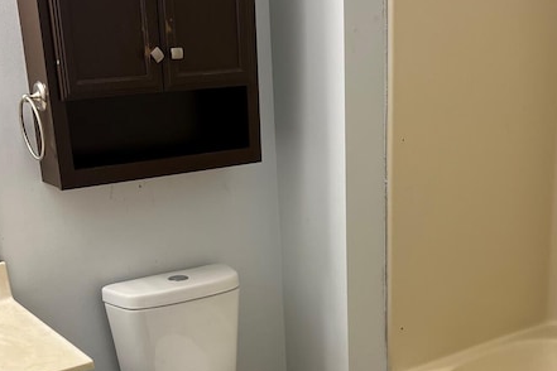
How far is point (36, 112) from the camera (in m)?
2.076
